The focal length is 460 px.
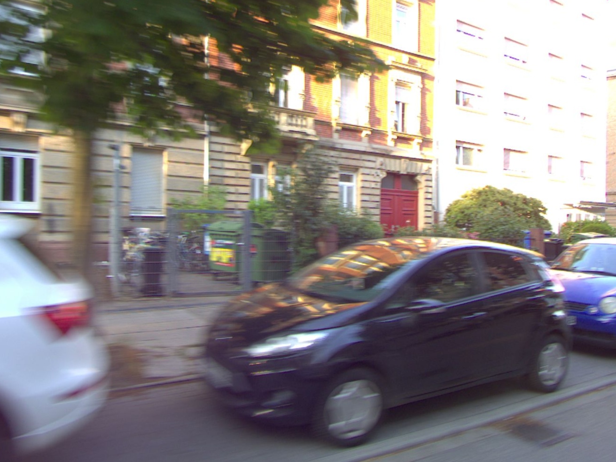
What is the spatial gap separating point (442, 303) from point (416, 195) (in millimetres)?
18150

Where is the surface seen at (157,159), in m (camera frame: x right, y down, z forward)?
(-4.94, -2.25, 14.87)

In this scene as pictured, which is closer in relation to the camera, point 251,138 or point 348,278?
point 348,278

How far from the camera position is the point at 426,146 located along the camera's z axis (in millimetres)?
21617

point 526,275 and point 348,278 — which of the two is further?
point 526,275

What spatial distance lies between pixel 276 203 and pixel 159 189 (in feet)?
22.0

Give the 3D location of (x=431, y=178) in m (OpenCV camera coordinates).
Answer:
(5.66, -2.30, 21.72)

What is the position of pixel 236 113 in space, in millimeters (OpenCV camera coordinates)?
(-904, -1413, 5765)

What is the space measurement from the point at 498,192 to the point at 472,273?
54.0 feet

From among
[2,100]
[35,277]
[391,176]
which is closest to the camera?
[35,277]

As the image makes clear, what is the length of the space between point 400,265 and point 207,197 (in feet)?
36.9

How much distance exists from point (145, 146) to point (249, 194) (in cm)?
412

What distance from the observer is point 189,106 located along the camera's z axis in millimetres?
5695

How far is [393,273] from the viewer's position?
3.85 meters

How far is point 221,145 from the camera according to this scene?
1578 centimetres

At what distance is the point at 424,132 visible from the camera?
21428mm

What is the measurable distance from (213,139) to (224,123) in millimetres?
9853

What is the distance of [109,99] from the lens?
4627mm

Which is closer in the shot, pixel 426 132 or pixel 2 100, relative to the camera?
pixel 2 100

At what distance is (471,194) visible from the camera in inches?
820

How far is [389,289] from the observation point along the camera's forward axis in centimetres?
369

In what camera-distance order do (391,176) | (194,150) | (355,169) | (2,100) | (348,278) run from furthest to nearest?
(391,176) → (355,169) → (194,150) → (2,100) → (348,278)

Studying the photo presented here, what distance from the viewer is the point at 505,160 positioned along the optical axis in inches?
991
